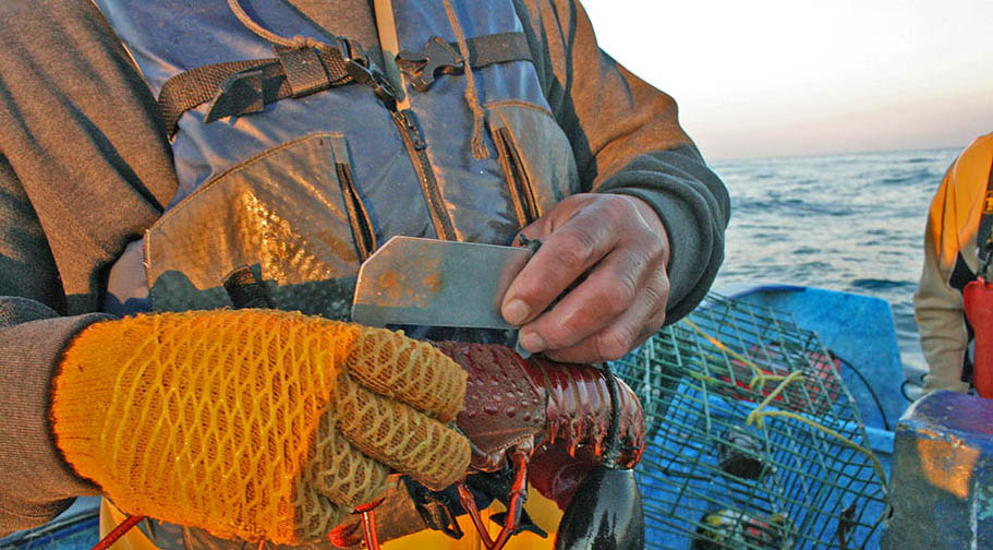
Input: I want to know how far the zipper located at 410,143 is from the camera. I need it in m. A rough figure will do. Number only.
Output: 0.47
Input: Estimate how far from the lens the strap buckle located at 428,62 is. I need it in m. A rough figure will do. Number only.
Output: 0.48
